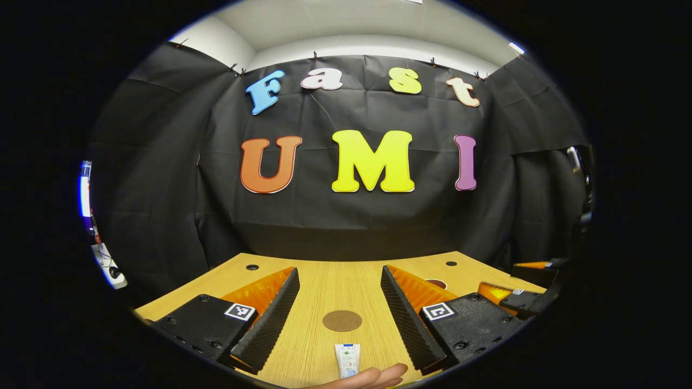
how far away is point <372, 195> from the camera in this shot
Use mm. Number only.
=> 671
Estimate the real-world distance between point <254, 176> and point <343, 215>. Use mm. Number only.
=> 414
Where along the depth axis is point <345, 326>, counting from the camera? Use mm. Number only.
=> 278
